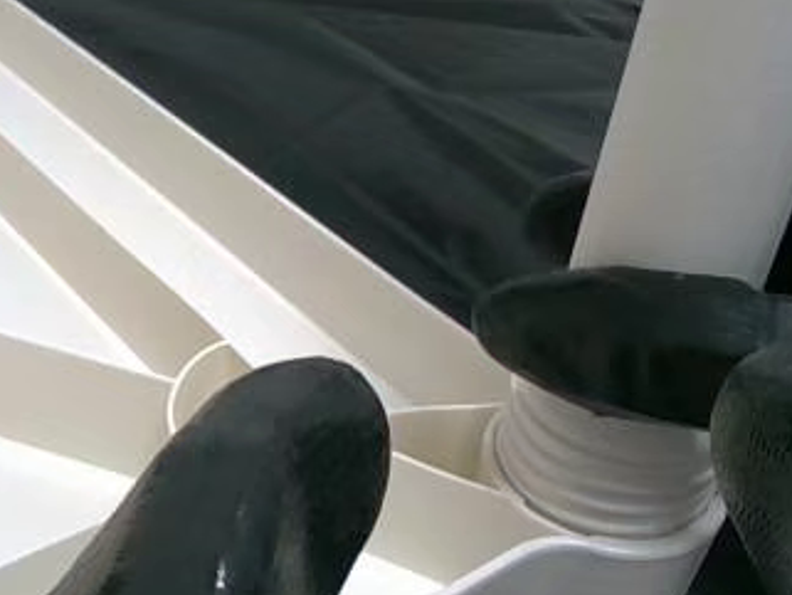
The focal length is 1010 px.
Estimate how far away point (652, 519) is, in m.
0.182
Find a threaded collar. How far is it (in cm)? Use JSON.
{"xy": [600, 467], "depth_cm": 17.7}
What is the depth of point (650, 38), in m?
0.158
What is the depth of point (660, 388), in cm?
15.7
